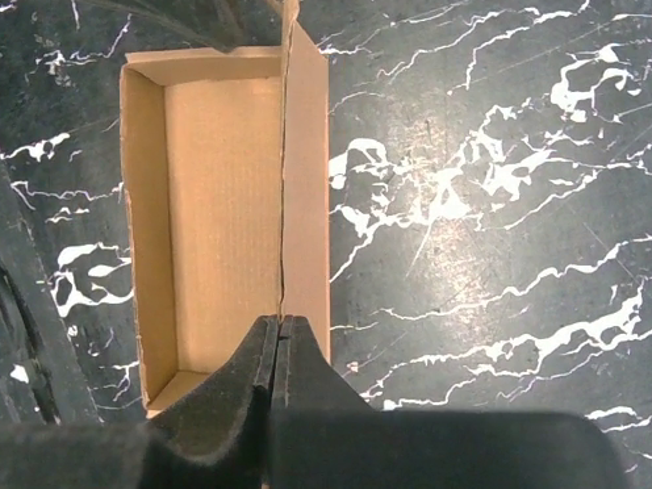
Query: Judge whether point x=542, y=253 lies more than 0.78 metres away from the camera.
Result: No
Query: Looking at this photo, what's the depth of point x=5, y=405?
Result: About 0.355 metres
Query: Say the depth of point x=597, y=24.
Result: About 0.304 metres
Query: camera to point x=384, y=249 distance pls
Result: About 0.326 metres
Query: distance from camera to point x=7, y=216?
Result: About 0.337 metres
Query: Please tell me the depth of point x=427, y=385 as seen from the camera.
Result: About 0.335 metres
